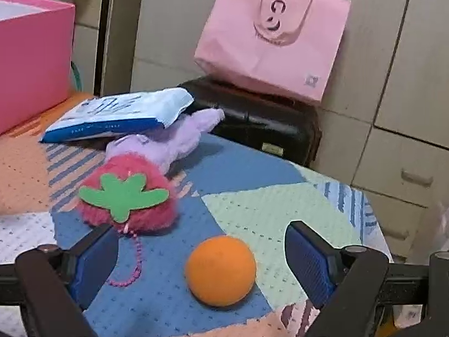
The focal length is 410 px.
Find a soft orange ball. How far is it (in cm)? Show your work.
Pixel: (221, 267)
Opposite edges: (188, 286), (254, 257)
Apparent size = sqrt((254 - 188)**2 + (286 - 257)**2) = 72 px
True size ~ 4.1 cm
Distance = focal length * true size / apparent size = 410 * 4.1 / 72 = 23.3 cm
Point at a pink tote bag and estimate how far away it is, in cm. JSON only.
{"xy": [269, 36], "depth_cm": 91.1}
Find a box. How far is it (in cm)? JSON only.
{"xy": [1, 49], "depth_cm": 32.2}
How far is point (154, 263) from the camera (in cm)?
25.2
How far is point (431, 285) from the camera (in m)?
0.07
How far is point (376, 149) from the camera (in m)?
1.04
